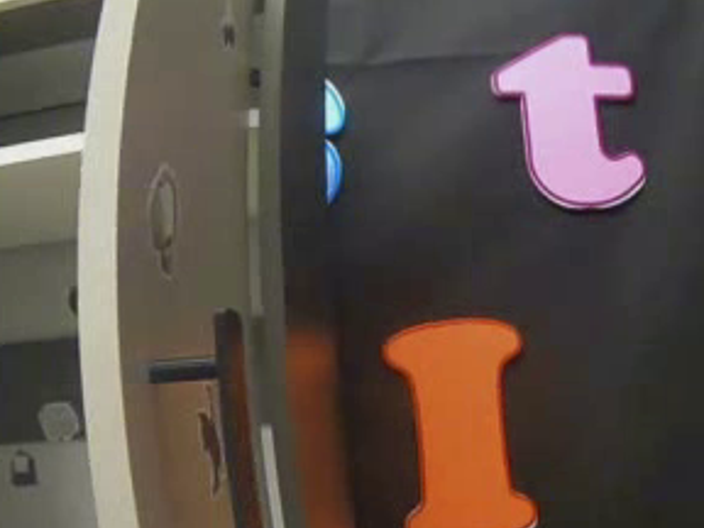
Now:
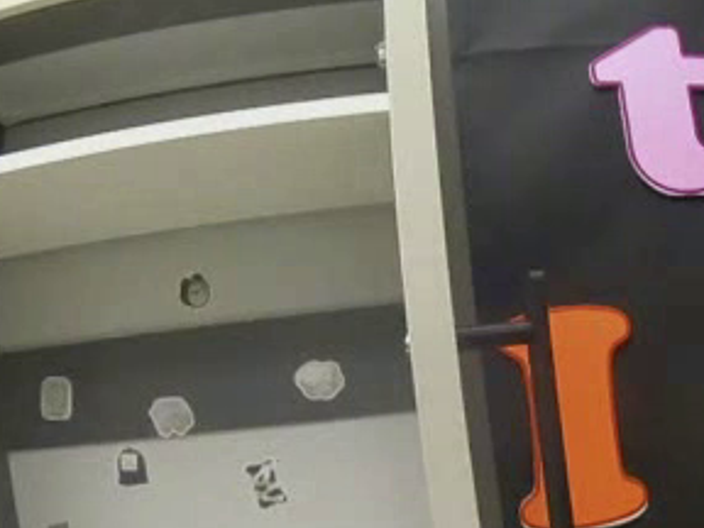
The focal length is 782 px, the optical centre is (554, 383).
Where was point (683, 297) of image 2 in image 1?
[579, 312]
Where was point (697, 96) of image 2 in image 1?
[604, 106]
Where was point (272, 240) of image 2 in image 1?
hidden
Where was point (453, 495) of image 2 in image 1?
[114, 524]
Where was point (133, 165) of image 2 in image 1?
[0, 183]
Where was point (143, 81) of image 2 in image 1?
[39, 96]
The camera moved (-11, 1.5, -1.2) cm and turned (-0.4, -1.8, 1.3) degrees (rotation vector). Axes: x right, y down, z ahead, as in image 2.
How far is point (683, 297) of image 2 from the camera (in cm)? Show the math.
In image 1: (579, 312)
Lens distortion: too large to triangulate
Depth ≈ 102.2 cm
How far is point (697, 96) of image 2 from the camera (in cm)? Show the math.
In image 1: (604, 106)
Lens distortion: too large to triangulate
Depth ≈ 103.9 cm
